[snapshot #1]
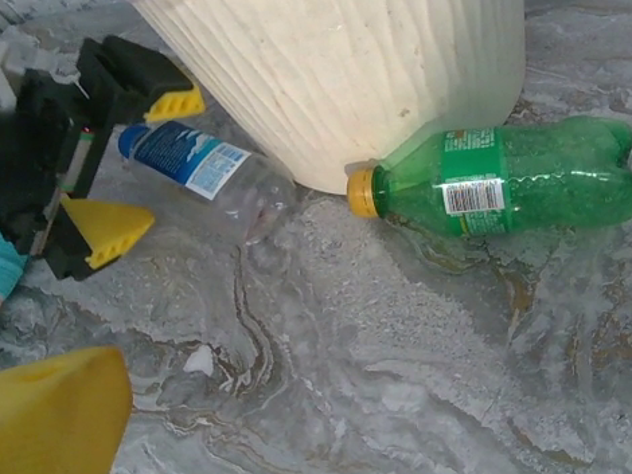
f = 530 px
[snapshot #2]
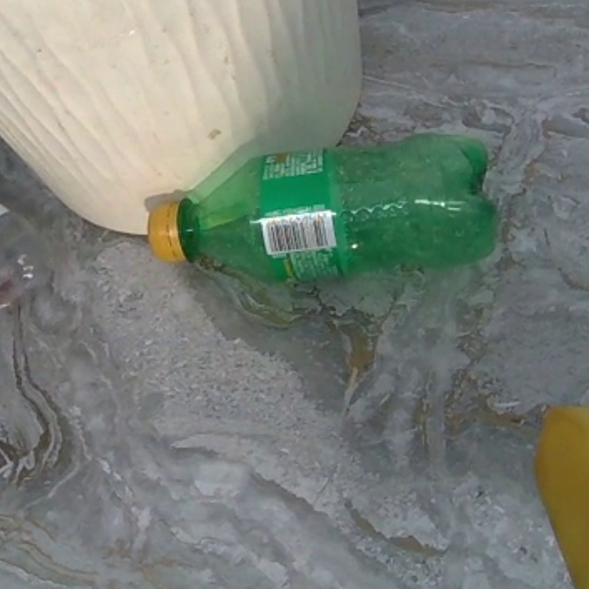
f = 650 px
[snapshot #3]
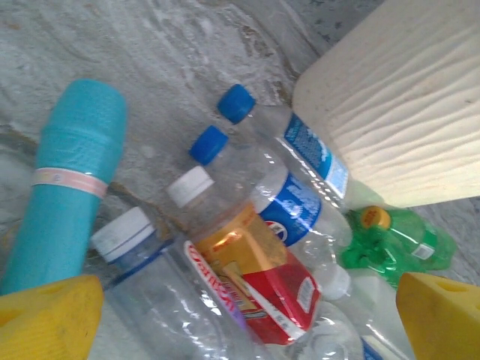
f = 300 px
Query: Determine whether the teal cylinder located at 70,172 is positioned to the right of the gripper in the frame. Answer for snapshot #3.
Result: no
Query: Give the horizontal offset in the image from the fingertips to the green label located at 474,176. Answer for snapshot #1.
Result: 47 mm to the right
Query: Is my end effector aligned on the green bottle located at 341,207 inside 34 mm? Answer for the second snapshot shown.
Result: no
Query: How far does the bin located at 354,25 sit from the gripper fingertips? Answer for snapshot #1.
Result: 180 mm
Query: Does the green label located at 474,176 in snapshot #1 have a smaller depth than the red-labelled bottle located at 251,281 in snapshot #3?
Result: no
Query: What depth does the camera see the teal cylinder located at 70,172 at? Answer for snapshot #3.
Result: 154 mm
